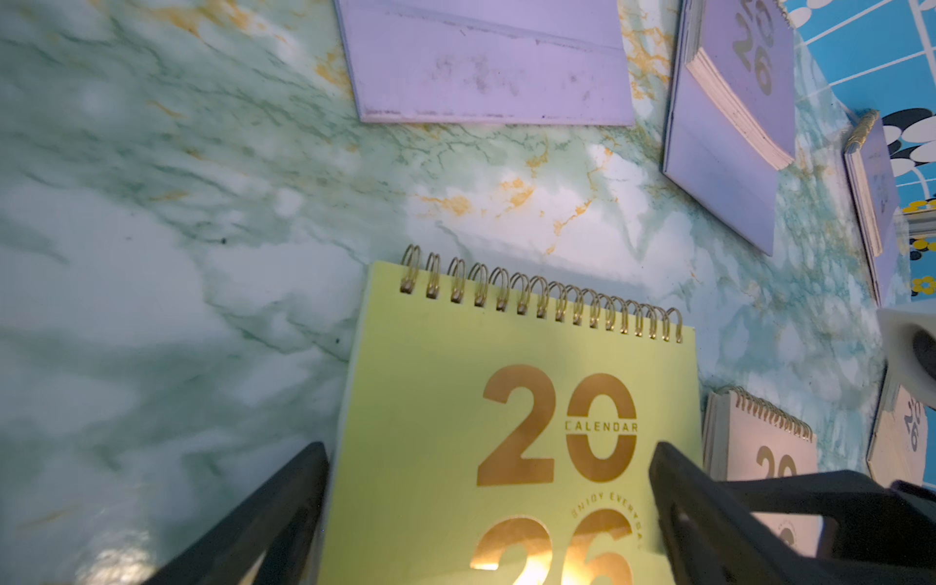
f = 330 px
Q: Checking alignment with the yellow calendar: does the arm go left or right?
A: Right.
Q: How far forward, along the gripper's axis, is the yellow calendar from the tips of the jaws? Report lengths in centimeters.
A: Around 3 centimetres.
